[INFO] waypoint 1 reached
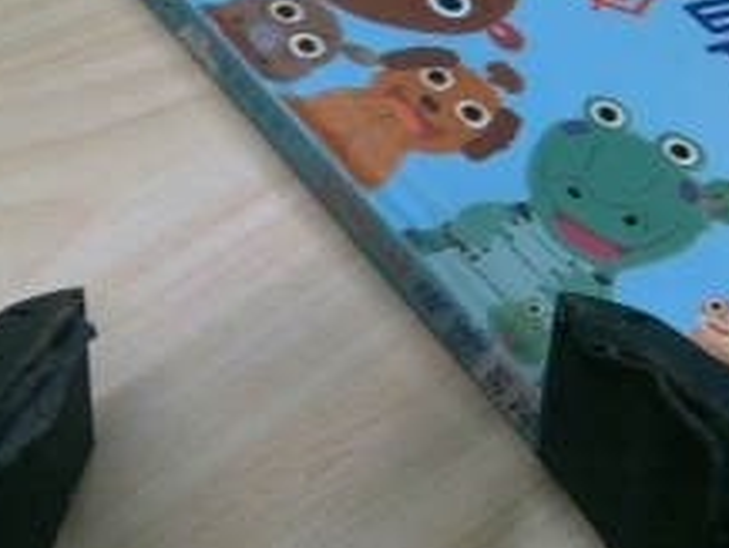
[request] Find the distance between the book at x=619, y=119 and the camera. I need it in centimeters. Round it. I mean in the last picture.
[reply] 14
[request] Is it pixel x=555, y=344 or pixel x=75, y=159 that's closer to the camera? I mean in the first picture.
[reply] pixel x=555, y=344
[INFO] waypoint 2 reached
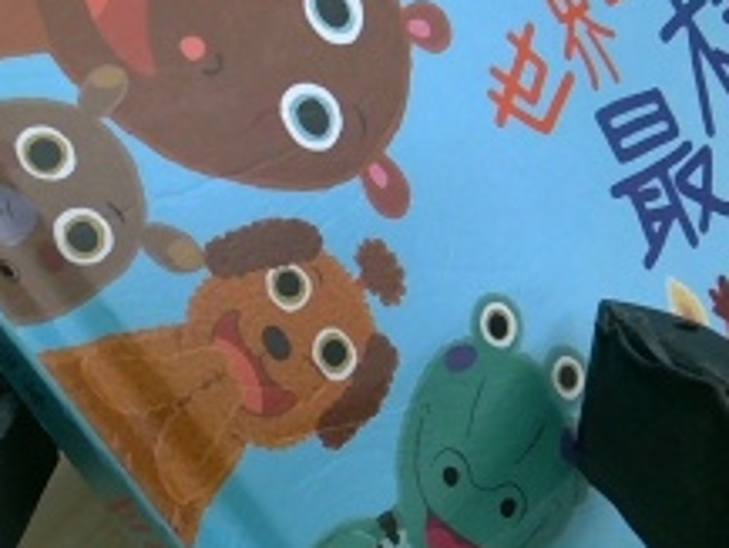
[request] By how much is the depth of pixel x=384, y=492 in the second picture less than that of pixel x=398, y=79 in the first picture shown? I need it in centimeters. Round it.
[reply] 3
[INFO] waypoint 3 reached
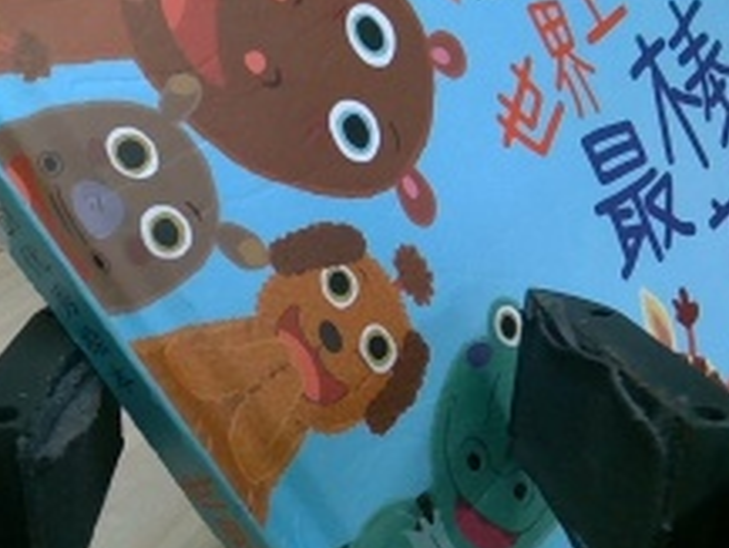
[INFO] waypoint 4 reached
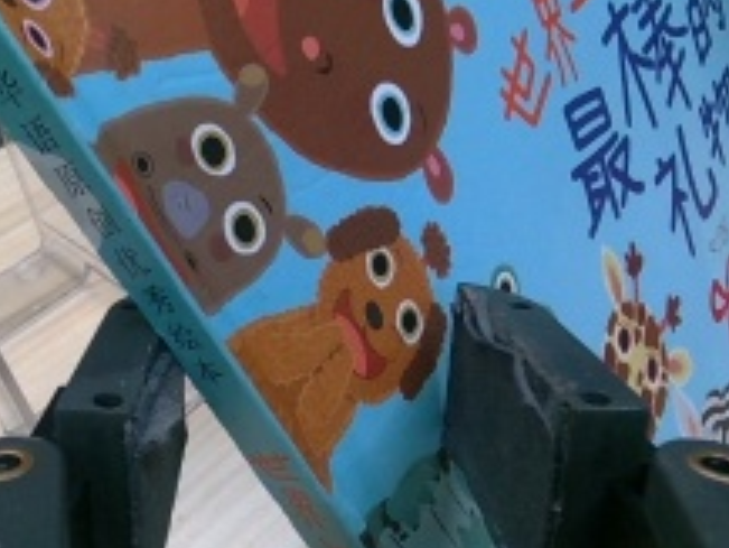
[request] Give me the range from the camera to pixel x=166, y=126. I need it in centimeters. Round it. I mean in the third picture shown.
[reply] 8
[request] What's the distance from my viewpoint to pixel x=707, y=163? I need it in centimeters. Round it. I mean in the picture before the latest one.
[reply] 19
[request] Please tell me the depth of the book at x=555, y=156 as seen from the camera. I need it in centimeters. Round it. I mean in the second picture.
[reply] 11
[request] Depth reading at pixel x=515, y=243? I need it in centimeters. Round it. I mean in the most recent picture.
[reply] 13
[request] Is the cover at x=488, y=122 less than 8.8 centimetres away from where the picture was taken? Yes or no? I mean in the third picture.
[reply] no
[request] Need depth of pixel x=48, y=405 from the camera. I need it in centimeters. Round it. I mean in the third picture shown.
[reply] 7
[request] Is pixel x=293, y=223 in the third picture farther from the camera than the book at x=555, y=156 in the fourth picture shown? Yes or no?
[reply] no
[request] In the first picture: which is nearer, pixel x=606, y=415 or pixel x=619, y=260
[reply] pixel x=606, y=415
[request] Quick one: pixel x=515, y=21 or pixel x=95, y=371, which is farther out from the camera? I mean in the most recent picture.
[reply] pixel x=515, y=21
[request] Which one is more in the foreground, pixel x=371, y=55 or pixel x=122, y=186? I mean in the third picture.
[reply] pixel x=122, y=186
